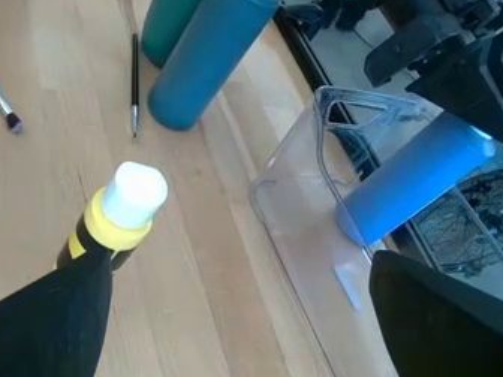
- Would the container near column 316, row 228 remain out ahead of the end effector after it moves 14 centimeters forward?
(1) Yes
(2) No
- 1
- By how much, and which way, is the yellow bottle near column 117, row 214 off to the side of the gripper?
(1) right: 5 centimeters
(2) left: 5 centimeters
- 2
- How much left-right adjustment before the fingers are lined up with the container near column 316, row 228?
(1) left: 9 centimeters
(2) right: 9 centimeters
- 2
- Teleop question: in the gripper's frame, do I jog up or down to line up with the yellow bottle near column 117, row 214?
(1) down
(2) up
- 1
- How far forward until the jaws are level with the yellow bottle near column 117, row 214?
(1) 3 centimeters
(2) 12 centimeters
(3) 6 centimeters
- 2
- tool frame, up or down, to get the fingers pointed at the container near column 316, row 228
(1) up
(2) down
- 2
